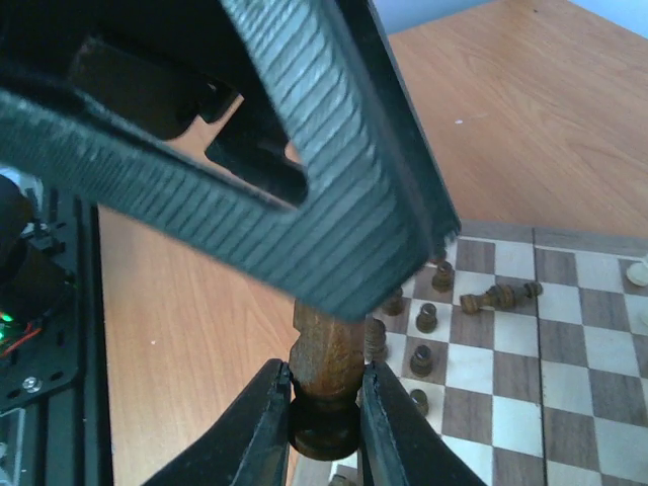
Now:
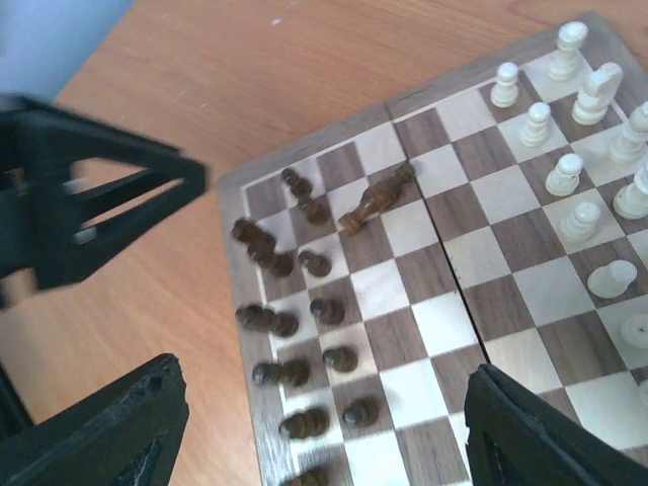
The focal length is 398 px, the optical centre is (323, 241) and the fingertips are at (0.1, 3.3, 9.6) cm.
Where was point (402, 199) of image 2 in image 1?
[519, 307]
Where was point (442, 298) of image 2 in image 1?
[524, 404]
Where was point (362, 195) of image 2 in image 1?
[490, 288]
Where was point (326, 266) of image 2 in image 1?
[433, 326]
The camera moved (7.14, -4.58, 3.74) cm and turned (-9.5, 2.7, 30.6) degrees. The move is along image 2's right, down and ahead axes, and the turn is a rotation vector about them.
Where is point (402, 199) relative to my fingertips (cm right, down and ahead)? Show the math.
Same point in image 1: (519, 307)
Lens distortion: small
Corrected for the turn = (519, 307) rotated by (9.5, -2.7, -30.6) degrees = (487, 141)
Disparity in x = 487 - 402 = 85 px
Pixels from centre = 487 - 323 = 164 px
Depth = (focal length * move right - pixels from centre * move ahead) / disparity = (398 * 7.14 - 164 * 3.74) / 85 = (2841.72 - 613.36) / 85 = 2228.36 / 85 = 26.2 cm
Right of the camera = (x - centre x) * depth / focal length = (402 - 323) * 26.2 / 398 = 5.2 cm
Down from the camera = (y - centre y) * depth / focal length = (199 - 241) * 26.2 / 398 = -2.8 cm
Offset = (right, down, depth) - fingertips = (5.2, -2.8, 26.2) - (0.1, 3.3, 9.6) = (5.1, -6.1, 16.6) cm
Would closing now pinch that exact spot? no
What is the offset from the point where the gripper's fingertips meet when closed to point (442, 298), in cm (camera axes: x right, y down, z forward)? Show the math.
Same point in image 1: (524, 404)
Lens distortion: small
Corrected for the turn = (524, 404) rotated by (9.5, -2.7, -30.6) degrees = (531, 220)
Disparity in x = 531 - 442 = 89 px
Pixels from centre = 531 - 323 = 208 px
Depth = (focal length * move right - pixels from centre * move ahead) / disparity = (398 * 7.14 - 208 * 3.74) / 89 = (2841.72 - 777.92) / 89 = 2063.8 / 89 = 23.2 cm
Right of the camera = (x - centre x) * depth / focal length = (442 - 323) * 23.2 / 398 = 6.9 cm
Down from the camera = (y - centre y) * depth / focal length = (298 - 241) * 23.2 / 398 = 3.3 cm
Offset = (right, down, depth) - fingertips = (6.9, 3.3, 23.2) - (0.1, 3.3, 9.6) = (6.8, 0.0, 13.6) cm
Would closing now pinch that exact spot? no
